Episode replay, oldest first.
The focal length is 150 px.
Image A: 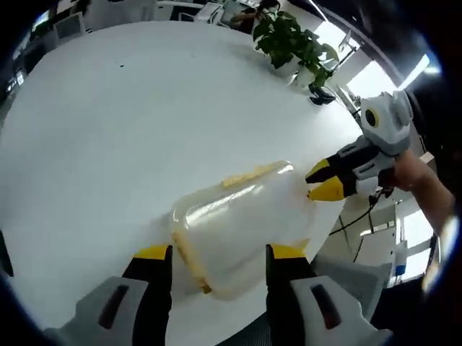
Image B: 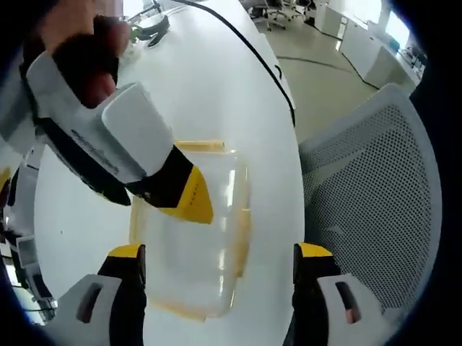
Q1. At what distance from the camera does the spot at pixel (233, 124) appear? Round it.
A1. About 23 cm

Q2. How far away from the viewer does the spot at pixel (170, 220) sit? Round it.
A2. About 20 cm

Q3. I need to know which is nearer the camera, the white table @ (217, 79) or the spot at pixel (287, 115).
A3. The spot at pixel (287, 115)

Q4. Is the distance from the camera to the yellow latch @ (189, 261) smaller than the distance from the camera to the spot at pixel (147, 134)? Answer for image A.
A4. Yes

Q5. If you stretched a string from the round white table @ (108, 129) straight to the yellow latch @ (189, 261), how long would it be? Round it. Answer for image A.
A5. About 23 cm

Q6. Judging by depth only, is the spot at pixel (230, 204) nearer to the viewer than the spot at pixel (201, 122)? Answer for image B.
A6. Yes

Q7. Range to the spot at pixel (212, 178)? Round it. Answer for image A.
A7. About 22 cm

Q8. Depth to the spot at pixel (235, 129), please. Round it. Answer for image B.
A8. About 22 cm

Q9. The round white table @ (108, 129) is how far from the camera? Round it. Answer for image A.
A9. About 18 cm

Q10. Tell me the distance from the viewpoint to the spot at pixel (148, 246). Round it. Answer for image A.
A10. About 15 cm

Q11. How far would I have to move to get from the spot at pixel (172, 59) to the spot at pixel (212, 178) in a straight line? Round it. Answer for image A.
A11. About 35 cm

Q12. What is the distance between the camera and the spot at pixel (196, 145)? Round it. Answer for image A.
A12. About 23 cm

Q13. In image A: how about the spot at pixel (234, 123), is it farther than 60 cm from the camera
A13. No

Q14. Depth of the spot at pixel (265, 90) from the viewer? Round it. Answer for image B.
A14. About 24 cm

